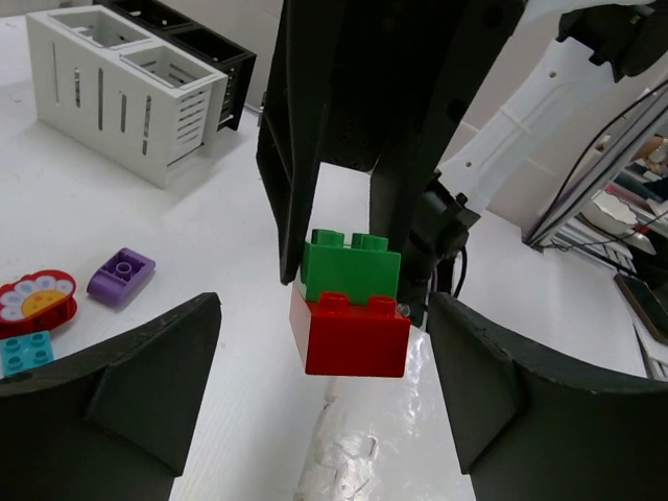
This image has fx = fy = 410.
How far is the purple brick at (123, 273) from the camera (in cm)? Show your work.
Actual size ≈ 5.6 cm
Edge pixels: (98, 299), (141, 256)
Apparent size = √((141 - 98)² + (299 - 256)²) = 61 px
Depth = focal length × actual size / apparent size = 410 × 5.6 / 61 = 37.6 cm
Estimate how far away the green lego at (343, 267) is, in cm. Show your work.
Actual size ≈ 3.3 cm
Edge pixels: (302, 263), (397, 274)
Apparent size = √((397 - 302)² + (274 - 263)²) = 96 px
Depth = focal length × actual size / apparent size = 410 × 3.3 / 96 = 14.1 cm
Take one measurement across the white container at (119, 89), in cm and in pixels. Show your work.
Actual size ≈ 16.1 cm
Edge pixels: (84, 143), (146, 31)
Apparent size = √((146 - 84)² + (143 - 31)²) = 128 px
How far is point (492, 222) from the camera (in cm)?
80.0
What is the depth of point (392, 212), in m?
0.164
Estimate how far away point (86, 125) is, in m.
0.497
